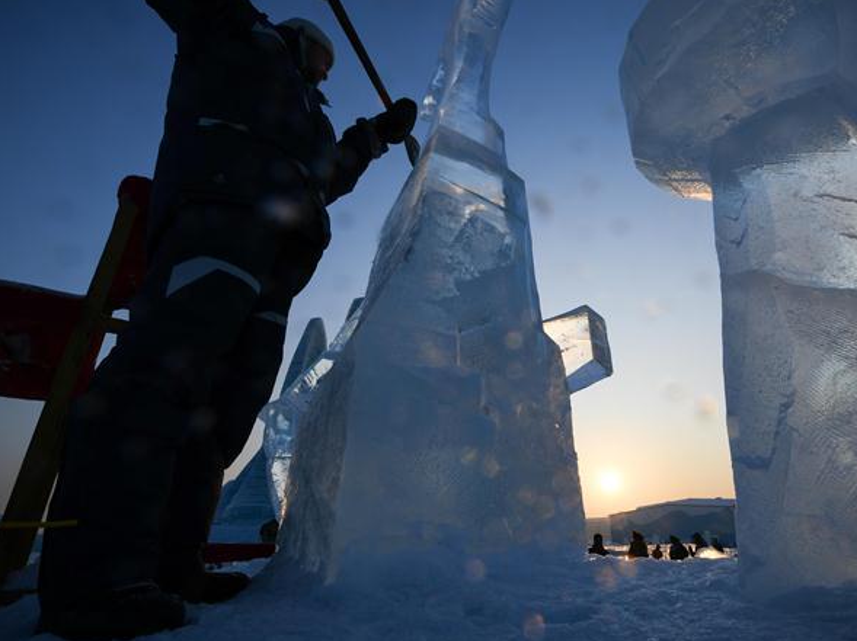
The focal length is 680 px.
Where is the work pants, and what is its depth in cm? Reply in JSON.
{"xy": [173, 401], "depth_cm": 139.1}
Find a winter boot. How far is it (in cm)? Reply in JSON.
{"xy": [115, 615], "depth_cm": 119.7}
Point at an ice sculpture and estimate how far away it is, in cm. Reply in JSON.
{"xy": [443, 351], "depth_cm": 203.6}
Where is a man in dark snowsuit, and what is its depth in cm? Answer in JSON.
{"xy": [202, 278], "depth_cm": 148.1}
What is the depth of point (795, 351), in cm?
149.2
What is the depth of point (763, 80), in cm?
175.2
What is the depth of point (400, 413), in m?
1.842
